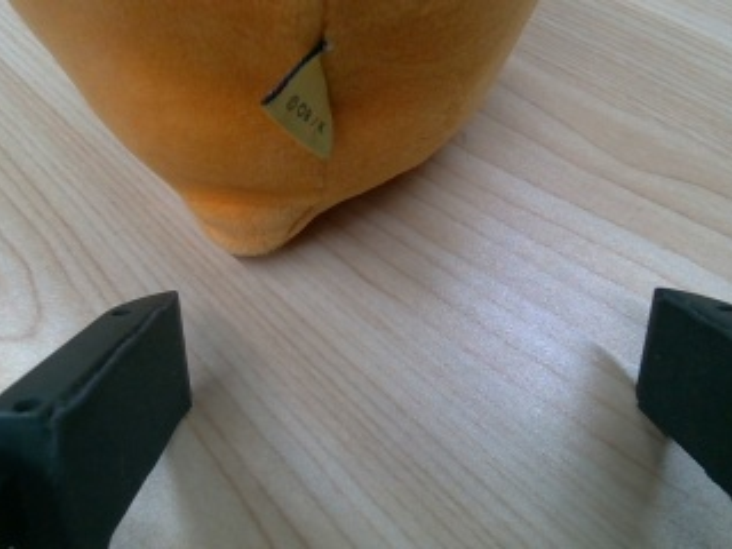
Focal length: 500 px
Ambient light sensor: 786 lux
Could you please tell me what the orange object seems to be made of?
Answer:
Soft, fuzzy fabric
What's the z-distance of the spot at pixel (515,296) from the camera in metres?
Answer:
Approximately 0.11 meters.
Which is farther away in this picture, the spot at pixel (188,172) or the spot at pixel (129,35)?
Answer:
The spot at pixel (188,172).
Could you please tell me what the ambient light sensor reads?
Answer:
The ambient light sensor reads 786 lux.
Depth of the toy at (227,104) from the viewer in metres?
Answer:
Approximately 0.07 meters.
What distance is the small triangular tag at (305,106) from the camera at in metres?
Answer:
Approximately 0.07 meters.
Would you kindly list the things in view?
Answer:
Orange object with a tag, tabletop, two dark gripper fingers
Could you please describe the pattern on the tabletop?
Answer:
The tabletop has light brown, streaky lines like wood grain.
